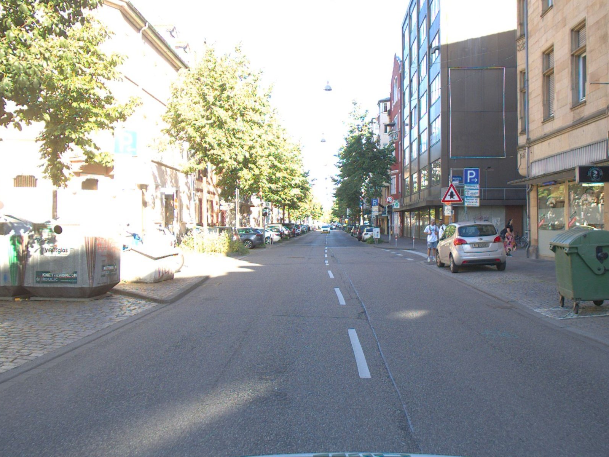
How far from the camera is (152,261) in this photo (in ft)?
50.9

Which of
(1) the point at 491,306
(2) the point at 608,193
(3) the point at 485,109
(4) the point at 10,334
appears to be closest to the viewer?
(4) the point at 10,334

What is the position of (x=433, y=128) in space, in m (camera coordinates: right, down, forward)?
(10.51, -7.73, 49.60)

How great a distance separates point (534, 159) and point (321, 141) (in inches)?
932

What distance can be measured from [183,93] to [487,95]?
23.0m

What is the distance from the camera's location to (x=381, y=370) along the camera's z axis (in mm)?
6586

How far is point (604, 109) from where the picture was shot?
1820 centimetres

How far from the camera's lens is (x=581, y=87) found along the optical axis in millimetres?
20561

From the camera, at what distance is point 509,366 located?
6.78 meters

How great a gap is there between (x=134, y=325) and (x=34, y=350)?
7.17 feet

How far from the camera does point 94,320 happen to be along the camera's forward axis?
32.3 ft

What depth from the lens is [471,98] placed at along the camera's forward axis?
45.0m

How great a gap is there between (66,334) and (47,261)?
421 cm

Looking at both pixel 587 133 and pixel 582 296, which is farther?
pixel 587 133

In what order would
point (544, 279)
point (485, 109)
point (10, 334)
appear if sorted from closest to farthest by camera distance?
point (10, 334)
point (544, 279)
point (485, 109)

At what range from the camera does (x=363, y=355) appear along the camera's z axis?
24.0 ft

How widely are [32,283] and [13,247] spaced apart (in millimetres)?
774

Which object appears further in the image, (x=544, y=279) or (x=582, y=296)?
(x=544, y=279)

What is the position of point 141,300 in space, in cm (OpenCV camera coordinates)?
(-333, 140, 1270)

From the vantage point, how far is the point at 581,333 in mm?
8995

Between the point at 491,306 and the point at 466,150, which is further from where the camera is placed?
the point at 466,150

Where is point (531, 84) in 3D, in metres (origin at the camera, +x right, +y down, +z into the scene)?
(9.30, -5.60, 24.73)

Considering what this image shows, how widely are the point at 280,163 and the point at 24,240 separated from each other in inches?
1867
